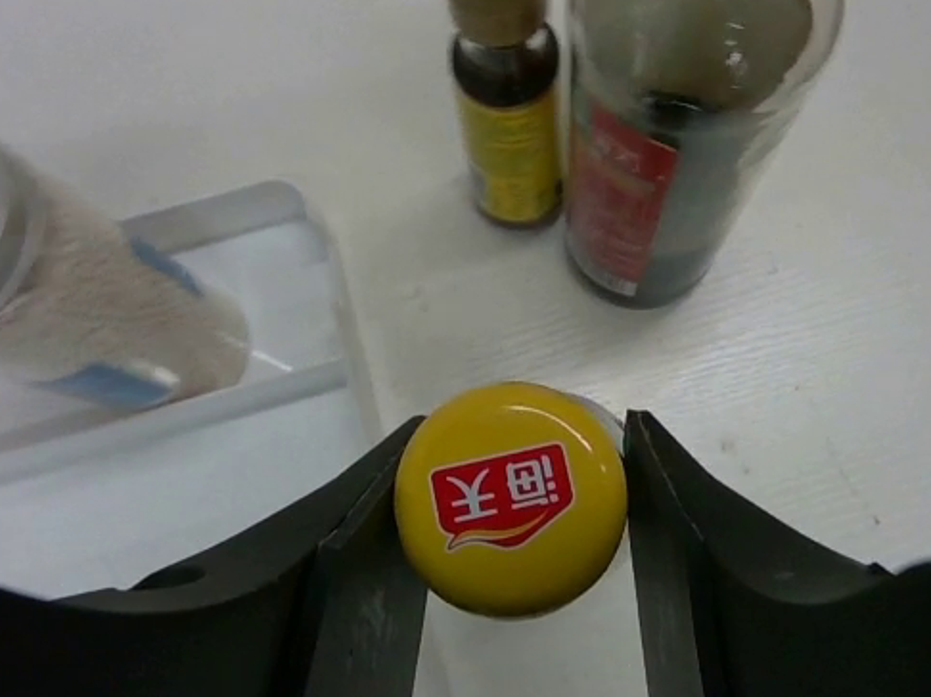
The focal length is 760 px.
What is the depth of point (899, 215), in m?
0.343
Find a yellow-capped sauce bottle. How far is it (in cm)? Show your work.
Position in the image: (504, 44)
Opposite edges: (453, 70), (558, 61)
Size in the image = √((558 - 453)² + (70 - 61)²) = 105 px
True size ≈ 3.3 cm
Depth = focal length · true size / size in the image = 760 · 3.3 / 105 = 23.9 cm
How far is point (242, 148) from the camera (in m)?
0.352
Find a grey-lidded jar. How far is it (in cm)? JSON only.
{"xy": [62, 303], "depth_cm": 20.5}
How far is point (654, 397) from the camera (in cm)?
32.2
